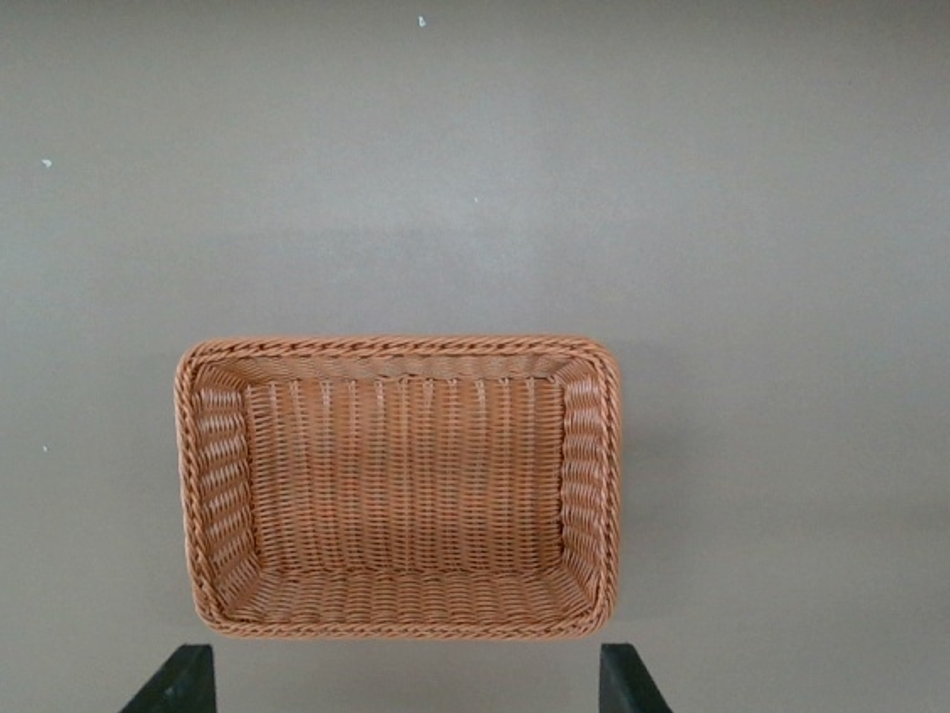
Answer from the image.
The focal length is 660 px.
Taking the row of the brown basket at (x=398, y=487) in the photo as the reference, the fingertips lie below it.
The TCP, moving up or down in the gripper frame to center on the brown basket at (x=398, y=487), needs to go 39 millimeters down.
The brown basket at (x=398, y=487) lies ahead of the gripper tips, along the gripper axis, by 399 millimeters.
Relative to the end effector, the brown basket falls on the left.
